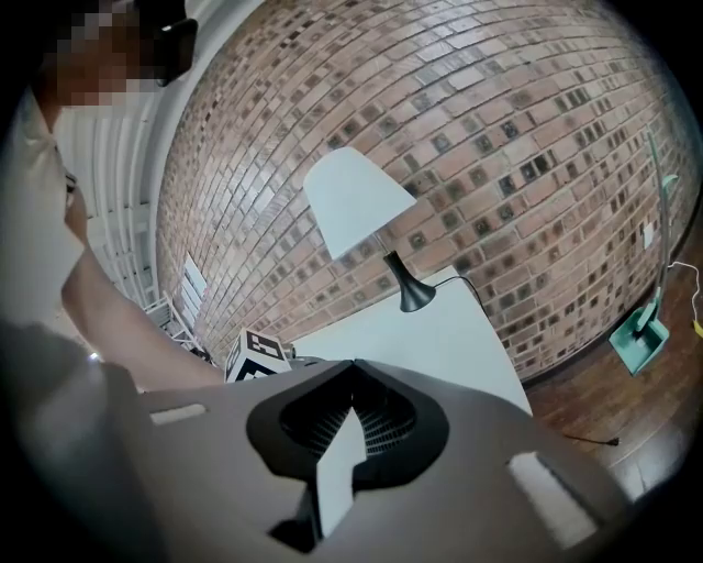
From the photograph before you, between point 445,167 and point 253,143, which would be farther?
point 253,143

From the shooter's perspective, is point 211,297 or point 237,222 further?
point 211,297

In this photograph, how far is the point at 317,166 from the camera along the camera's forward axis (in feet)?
0.87

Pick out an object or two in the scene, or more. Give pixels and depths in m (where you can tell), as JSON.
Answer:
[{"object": "brick wall", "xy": [495, 132]}, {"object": "lamp", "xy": [368, 209], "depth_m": 0.252}]

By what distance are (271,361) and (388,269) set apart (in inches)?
15.81

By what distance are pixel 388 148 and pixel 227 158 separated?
0.67 meters

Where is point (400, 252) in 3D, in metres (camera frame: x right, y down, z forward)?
(0.143, -0.076, 0.462)

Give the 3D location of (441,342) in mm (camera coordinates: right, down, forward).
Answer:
(140, 99, 229)

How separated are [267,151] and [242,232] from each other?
1.161 feet

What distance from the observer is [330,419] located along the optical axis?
0.264 feet

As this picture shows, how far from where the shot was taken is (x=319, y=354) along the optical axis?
18.36 inches

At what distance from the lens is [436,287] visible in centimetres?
37.5

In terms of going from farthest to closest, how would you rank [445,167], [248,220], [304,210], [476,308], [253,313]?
[253,313]
[248,220]
[304,210]
[445,167]
[476,308]

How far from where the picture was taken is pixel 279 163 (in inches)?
18.43

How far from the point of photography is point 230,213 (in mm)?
625

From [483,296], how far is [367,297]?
37.0 centimetres

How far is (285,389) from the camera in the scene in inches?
2.54

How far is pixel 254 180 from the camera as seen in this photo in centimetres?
52.3
